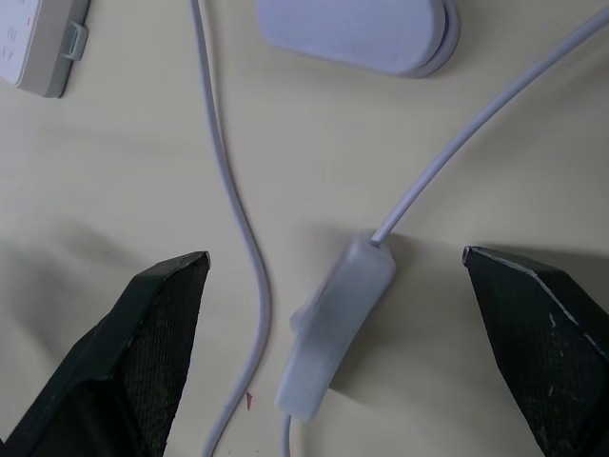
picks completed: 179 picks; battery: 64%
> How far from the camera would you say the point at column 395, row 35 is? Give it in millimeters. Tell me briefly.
106 mm.
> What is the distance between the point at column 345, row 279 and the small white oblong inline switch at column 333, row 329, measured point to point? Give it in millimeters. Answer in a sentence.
The distance is about 16 mm.
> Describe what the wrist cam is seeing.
Two dark gripper fingers are over a pale surface with a white inline cord switch between them, another pale cable to its left, and parts of two pale objects at the top.
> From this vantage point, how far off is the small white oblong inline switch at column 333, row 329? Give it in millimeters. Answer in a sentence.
The camera is 112 mm from the small white oblong inline switch at column 333, row 329.
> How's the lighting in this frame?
Dim, with soft shadows
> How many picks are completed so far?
179 picks
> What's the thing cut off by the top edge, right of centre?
It's a pale, smooth object with rounded corners and a layered edge.
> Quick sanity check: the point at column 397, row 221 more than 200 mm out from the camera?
no
